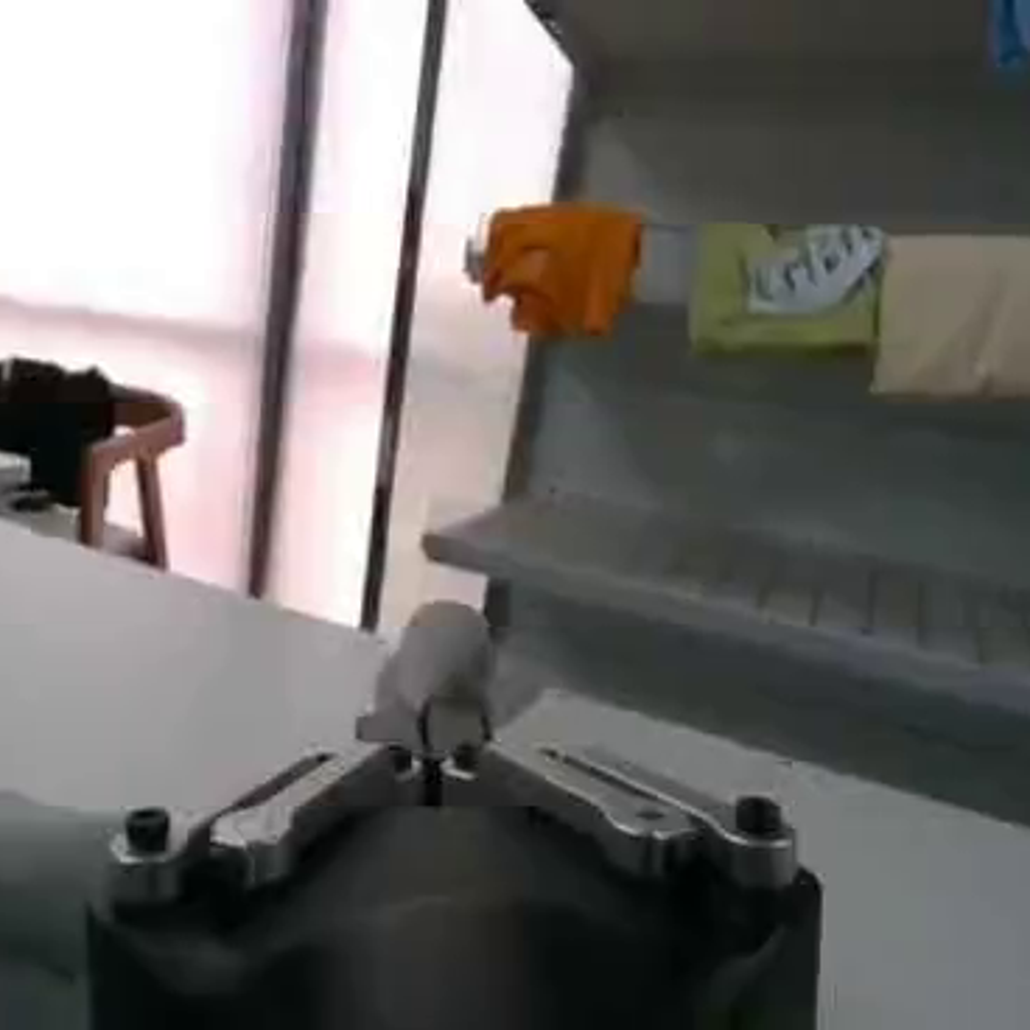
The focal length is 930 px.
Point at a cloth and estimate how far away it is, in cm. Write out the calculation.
Position in the image: (995, 300)
Endpoints: (992, 395), (998, 239)
Apparent span = √((998 - 992)² + (395 - 239)²) = 156 px
Physical span ≈ 15.2 cm
Depth = focal length × physical span / apparent span = 930 × 15.2 / 156 = 90.6 cm
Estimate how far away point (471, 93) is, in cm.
171.9
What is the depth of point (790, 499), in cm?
135.2
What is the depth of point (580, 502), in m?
1.470
